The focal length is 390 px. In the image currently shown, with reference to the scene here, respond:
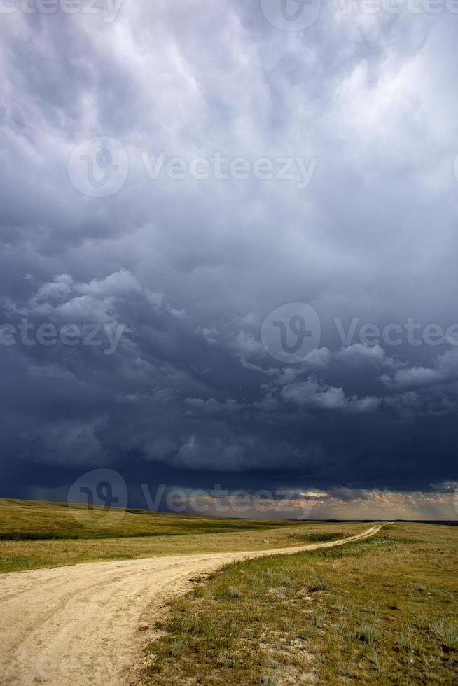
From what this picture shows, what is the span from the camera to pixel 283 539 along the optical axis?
214ft

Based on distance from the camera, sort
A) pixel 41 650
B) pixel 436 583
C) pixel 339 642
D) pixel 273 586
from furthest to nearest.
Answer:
1. pixel 436 583
2. pixel 273 586
3. pixel 339 642
4. pixel 41 650

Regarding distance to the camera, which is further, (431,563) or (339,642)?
(431,563)

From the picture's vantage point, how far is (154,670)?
10.1 metres

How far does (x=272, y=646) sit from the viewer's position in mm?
12367

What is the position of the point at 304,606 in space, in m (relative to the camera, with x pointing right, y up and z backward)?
(3.41, -11.84, -17.61)

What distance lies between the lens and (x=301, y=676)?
10.5 metres

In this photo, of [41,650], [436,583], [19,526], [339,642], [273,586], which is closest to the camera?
[41,650]

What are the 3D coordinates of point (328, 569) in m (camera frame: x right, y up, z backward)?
(7.30, -16.68, -28.88)

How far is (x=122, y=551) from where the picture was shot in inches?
1513

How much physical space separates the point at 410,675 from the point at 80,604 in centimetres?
1162

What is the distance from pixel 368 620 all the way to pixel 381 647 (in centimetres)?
320

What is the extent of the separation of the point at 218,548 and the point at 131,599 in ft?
104

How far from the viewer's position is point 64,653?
10.6 m

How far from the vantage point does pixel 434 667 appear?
11555 millimetres

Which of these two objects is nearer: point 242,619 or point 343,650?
point 343,650

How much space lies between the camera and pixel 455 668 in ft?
38.1

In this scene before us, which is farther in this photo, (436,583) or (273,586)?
(436,583)

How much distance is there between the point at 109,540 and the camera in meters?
56.9

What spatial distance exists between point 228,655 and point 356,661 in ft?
12.5

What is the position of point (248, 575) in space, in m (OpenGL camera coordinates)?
(1.20, -14.46, -24.34)

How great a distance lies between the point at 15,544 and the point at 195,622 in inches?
1462

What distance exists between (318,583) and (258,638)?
35.1 feet
